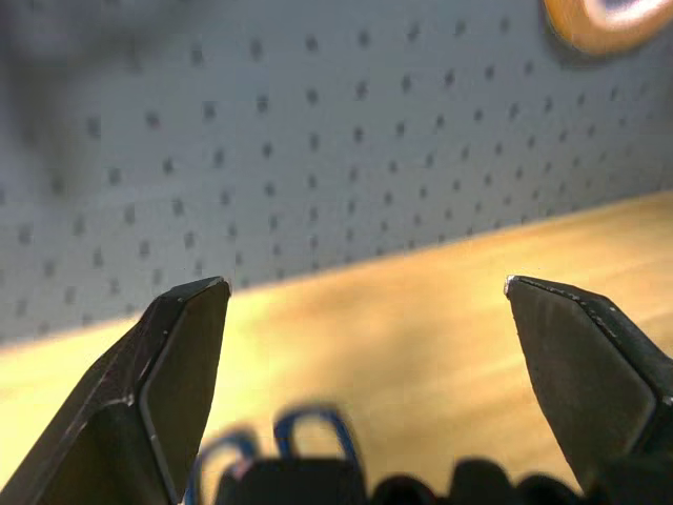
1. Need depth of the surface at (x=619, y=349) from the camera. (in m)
0.068 m
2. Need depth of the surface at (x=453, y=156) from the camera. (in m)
0.252 m
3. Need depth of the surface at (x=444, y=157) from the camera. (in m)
0.251 m
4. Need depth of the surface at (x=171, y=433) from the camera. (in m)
0.070 m
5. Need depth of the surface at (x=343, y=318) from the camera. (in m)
0.261 m
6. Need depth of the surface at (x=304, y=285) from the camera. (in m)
0.280 m
